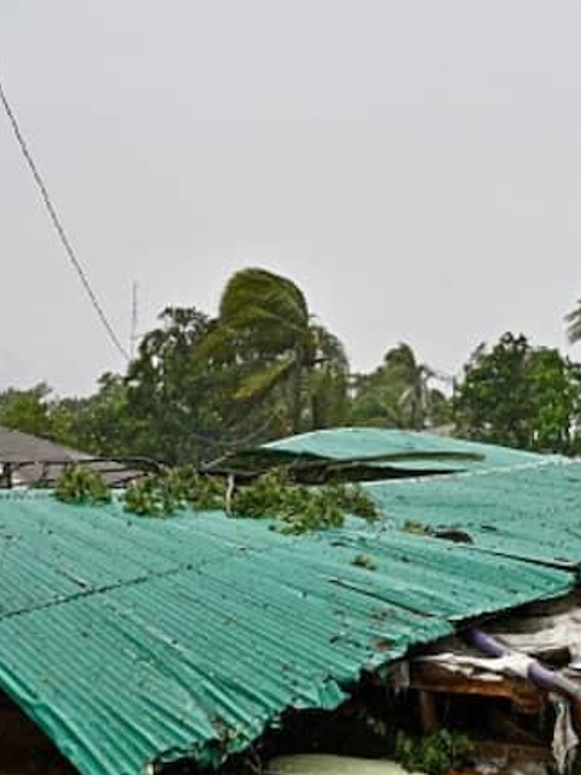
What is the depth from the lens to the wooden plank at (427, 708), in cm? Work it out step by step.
Edge pixels: (423, 689), (428, 732)
Actual span across the view: about 31.0 cm
Span in the image = sqrt((428 - 423)^2 + (732 - 689)^2) = 43 px
Focal length: about 1030 px
Distance from the camera = focal length * actual span / span in the image = 1030 * 31.0 / 43 = 742.6 cm
